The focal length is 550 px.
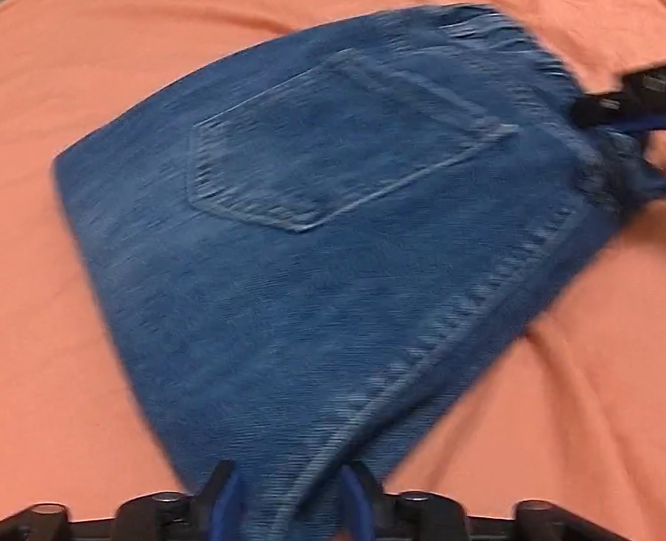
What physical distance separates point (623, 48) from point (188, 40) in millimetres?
397

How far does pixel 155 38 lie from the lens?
0.494 m

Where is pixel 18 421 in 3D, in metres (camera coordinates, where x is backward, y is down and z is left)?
(-0.207, 0.062, 0.136)

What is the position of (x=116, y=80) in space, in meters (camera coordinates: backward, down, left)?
(-0.433, -0.167, 0.179)

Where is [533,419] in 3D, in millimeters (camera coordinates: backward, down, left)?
(-197, 54, -77)

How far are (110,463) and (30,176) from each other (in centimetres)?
23.9

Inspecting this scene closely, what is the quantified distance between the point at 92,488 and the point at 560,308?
0.208 meters

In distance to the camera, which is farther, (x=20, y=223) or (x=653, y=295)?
(x=20, y=223)

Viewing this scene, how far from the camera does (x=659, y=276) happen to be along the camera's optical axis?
0.245 m

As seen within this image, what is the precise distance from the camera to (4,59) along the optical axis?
0.537m

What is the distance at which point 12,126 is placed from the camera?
40.0 cm

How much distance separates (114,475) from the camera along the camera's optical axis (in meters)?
0.186

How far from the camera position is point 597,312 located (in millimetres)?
232

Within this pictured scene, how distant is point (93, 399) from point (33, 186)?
7.49 inches

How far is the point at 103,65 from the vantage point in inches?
18.33

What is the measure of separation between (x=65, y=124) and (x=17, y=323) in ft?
0.652

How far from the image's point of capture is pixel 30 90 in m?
0.451

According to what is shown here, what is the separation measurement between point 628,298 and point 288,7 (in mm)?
430

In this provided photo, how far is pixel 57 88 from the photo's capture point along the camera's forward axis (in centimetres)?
44.0
